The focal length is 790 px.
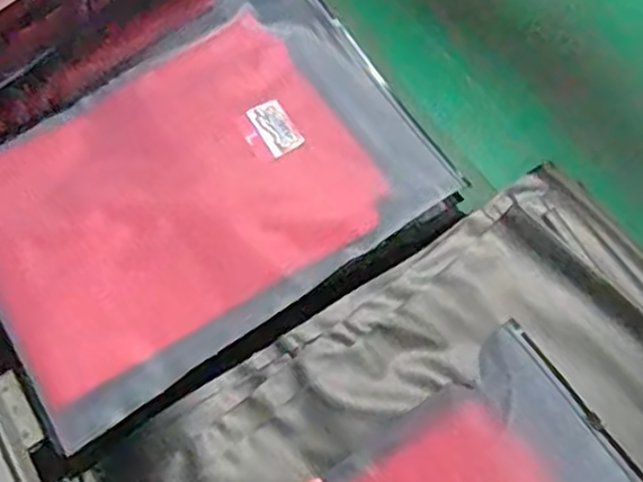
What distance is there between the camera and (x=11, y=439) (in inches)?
21.67

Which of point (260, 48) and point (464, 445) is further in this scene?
point (260, 48)

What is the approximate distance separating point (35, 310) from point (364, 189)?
252mm

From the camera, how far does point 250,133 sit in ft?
2.011

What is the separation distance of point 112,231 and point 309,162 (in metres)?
0.155

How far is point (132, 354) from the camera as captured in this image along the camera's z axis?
22.35 inches

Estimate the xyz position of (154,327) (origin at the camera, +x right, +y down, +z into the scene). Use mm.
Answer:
(-120, 61, 574)

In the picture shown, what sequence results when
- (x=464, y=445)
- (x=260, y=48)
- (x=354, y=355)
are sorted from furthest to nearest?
(x=260, y=48), (x=354, y=355), (x=464, y=445)

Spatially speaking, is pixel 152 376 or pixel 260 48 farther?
pixel 260 48

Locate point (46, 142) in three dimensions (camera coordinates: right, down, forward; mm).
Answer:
(-217, -78, 625)

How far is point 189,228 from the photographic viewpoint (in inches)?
23.13

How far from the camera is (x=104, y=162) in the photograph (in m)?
0.600

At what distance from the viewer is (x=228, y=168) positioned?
0.601 m

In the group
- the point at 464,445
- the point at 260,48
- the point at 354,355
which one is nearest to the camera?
the point at 464,445

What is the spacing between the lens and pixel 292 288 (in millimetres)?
574

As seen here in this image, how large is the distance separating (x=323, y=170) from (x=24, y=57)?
0.815 ft

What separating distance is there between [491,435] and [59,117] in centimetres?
42.6

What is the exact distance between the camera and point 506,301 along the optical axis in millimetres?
598

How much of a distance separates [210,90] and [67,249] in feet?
0.549

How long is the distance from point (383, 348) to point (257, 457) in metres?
0.116

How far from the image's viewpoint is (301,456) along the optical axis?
0.549 m

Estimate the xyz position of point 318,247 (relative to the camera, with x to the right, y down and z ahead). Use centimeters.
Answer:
(-0.3, 0.4, 59.7)
